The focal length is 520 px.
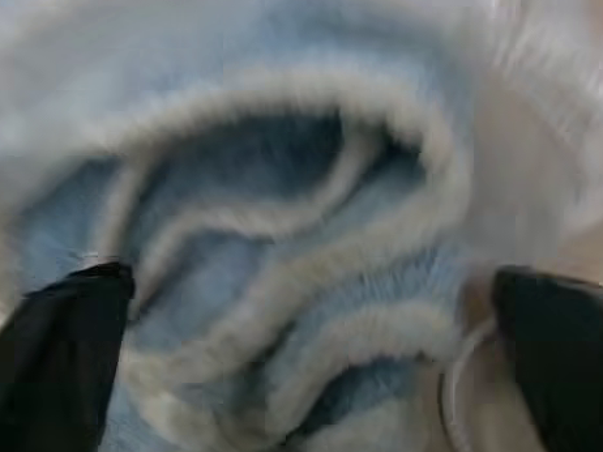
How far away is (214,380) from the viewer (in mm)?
103

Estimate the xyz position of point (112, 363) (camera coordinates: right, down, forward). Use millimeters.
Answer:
(-31, 23, 83)

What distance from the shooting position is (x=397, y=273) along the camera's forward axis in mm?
83

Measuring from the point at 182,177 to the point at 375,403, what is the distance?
5.8cm

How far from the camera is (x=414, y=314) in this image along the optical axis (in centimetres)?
8.3

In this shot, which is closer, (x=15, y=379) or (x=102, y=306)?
(x=15, y=379)

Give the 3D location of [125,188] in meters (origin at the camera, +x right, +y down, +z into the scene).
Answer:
(-0.038, -0.008, 0.110)

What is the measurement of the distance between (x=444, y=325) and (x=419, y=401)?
0.019m

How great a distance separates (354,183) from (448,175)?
0.050 ft

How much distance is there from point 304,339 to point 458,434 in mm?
34

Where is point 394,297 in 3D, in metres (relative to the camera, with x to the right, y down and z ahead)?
(0.015, 0.011, 0.083)

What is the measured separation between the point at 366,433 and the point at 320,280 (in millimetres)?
30

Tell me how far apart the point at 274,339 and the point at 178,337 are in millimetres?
24

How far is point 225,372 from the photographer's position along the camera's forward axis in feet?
0.332

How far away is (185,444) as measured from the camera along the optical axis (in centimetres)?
10.3

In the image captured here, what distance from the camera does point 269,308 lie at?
90mm

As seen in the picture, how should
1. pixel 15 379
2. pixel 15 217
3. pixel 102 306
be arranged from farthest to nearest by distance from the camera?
1. pixel 15 217
2. pixel 102 306
3. pixel 15 379

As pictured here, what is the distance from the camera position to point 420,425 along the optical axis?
0.312 feet

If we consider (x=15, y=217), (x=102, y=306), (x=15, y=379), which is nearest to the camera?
(x=15, y=379)

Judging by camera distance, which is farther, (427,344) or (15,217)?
(15,217)

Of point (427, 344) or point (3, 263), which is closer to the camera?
point (427, 344)

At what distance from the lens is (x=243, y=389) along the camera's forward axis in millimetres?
101

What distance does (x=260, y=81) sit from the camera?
3.29 inches
